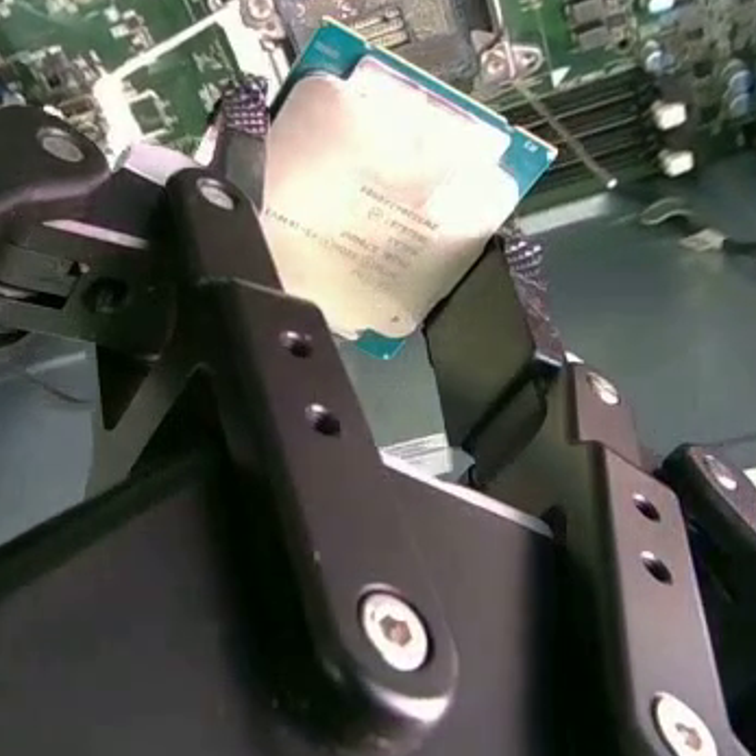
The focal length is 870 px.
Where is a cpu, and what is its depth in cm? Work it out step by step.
Location: (397, 199)
Edges: (266, 131), (475, 258)
Apparent size = √((475 - 266)² + (258 - 131)²) = 245 px
Real size ≈ 4.2 cm
Depth = focal length · real size / apparent size = 870 · 4.2 / 245 = 14.9 cm
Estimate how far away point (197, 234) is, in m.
0.100
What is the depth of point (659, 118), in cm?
29.8
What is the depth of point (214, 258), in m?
0.097
